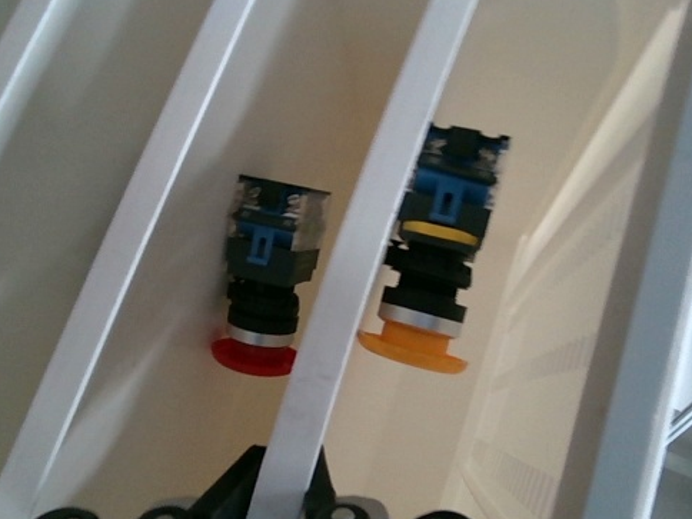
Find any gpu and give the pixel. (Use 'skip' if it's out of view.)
skip
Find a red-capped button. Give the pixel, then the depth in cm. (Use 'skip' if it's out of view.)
(259, 280), 21.9cm
